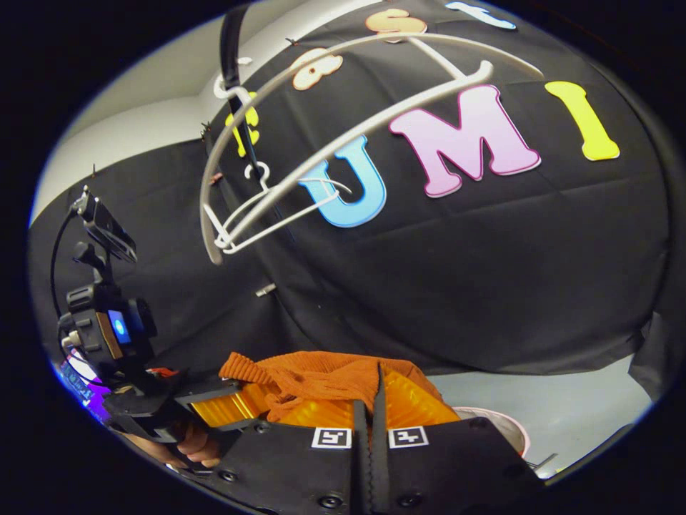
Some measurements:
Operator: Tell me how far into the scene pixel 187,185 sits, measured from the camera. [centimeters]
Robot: ~106.4 cm
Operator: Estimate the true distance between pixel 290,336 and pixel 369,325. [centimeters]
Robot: ~47.7 cm
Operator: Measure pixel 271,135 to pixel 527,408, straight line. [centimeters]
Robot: ~176.9 cm
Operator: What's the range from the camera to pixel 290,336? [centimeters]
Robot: ~118.1 cm
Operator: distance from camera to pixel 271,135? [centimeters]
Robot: ~77.0 cm
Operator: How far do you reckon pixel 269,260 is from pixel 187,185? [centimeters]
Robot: ~76.2 cm
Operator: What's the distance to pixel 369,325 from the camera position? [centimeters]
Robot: ~98.9 cm
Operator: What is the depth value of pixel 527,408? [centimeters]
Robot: ~55.6 cm
